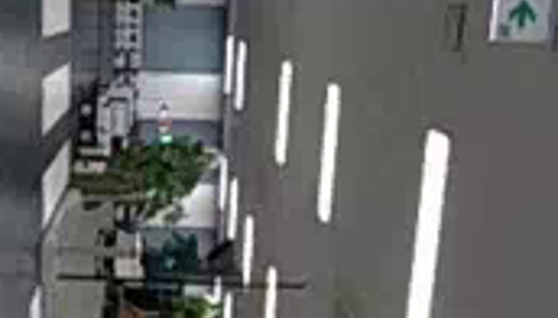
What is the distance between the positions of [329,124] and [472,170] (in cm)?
279.6

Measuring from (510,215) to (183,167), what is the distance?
21.183 ft

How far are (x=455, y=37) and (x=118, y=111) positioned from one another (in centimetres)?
619.4

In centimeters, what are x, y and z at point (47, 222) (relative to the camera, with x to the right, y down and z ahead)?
(-229.5, 63.1, 671.1)

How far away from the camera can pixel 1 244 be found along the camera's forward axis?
15.834 feet

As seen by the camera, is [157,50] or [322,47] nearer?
[322,47]

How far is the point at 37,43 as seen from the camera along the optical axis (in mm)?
5999

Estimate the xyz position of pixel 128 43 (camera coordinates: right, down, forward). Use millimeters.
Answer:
(-2825, -2167, 12898)

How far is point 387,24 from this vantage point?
5.238 m

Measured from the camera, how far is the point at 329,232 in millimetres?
6654

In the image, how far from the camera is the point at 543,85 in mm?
3248

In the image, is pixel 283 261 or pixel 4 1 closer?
pixel 4 1

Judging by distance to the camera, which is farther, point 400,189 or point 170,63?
point 170,63

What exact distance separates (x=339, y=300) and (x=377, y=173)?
4.741 ft

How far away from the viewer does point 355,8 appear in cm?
611.1

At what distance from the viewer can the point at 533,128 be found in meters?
3.316

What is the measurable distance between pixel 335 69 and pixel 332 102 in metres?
0.328

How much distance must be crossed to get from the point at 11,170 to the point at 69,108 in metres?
3.107

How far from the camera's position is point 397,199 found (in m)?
4.986

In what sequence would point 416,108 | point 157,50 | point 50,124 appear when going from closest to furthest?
point 416,108, point 50,124, point 157,50

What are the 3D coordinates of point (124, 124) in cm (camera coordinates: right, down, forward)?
(-214.4, -47.7, 958.7)

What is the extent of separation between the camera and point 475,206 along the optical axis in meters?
3.846

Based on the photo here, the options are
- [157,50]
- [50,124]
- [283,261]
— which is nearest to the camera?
[50,124]
